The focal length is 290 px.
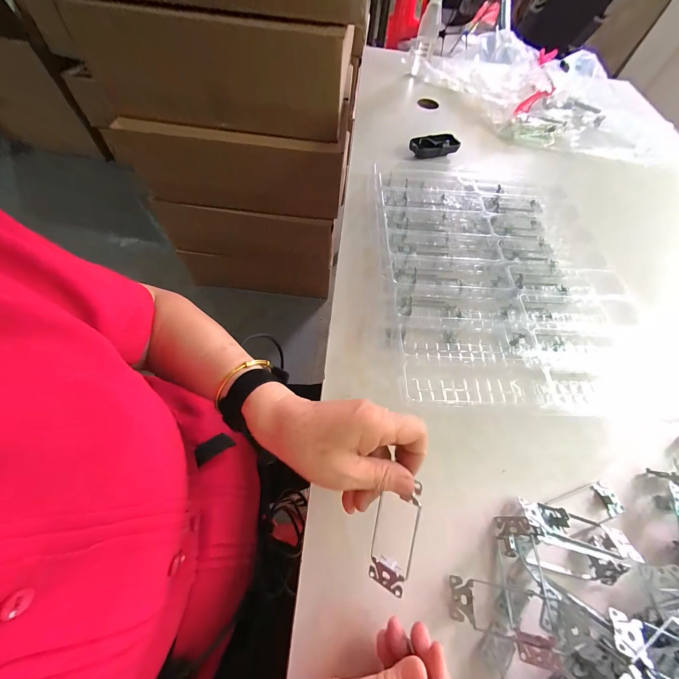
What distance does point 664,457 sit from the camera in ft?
1.143

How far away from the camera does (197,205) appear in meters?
0.945

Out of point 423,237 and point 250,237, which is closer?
point 423,237

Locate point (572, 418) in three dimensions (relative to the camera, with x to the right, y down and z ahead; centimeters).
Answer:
(28.3, 9.6, 34.9)

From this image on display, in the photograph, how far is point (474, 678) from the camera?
0.243 meters

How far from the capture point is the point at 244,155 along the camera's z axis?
0.780 metres

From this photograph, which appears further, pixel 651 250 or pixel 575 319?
pixel 651 250

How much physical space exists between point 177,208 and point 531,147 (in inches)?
41.39

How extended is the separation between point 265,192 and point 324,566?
927 mm

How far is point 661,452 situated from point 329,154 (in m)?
0.890

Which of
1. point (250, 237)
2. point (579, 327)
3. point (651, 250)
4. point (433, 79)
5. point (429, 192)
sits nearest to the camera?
point (579, 327)

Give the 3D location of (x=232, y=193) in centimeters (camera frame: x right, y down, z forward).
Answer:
(-32.8, -44.8, 88.0)

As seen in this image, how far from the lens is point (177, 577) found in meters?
0.214

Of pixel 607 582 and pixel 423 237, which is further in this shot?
pixel 423 237

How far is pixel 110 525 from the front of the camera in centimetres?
17.5

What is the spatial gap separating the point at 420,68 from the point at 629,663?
1.184 metres

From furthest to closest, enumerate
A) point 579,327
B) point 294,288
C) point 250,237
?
1. point 294,288
2. point 250,237
3. point 579,327

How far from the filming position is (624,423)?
0.352 metres

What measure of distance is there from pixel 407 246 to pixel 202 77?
0.664 m

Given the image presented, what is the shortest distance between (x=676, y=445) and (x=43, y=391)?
630 millimetres

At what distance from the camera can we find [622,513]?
12.41 inches

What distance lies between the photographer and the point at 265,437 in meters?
0.239

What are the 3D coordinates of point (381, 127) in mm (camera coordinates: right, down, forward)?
(114, -577, 781)
